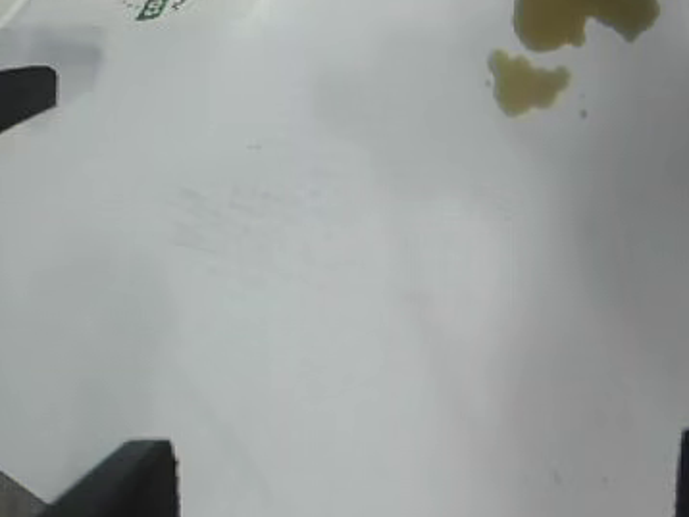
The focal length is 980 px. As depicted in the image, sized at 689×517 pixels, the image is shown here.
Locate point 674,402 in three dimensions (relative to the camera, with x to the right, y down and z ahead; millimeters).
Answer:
(109, 48, 321)

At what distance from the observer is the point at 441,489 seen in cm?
38.5

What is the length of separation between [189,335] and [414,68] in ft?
0.58

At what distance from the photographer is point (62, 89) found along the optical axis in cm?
52.6

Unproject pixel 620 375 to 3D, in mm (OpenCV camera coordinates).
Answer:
(95, 40, 333)

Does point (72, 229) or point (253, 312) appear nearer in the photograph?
point (253, 312)

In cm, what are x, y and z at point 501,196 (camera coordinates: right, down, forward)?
(5.8, -2.3, 35.9)

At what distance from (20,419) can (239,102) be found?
0.810 feet

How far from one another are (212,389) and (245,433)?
0.091ft

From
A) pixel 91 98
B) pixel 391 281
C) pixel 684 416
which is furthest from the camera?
pixel 91 98

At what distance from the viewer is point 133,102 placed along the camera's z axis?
49.0 cm

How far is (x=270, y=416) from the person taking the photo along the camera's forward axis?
44.3 centimetres

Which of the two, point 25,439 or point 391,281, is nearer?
point 391,281

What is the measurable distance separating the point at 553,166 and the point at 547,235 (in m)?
0.03

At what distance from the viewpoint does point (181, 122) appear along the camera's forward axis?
0.47m

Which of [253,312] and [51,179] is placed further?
[51,179]

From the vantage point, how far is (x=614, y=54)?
0.33 meters

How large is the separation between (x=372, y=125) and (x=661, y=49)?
0.12m

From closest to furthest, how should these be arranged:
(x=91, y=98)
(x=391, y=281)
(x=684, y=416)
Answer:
(x=684, y=416) < (x=391, y=281) < (x=91, y=98)

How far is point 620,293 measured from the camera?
1.086 feet

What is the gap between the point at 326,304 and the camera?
41.7cm

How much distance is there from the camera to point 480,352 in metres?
0.37

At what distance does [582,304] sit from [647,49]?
89 mm
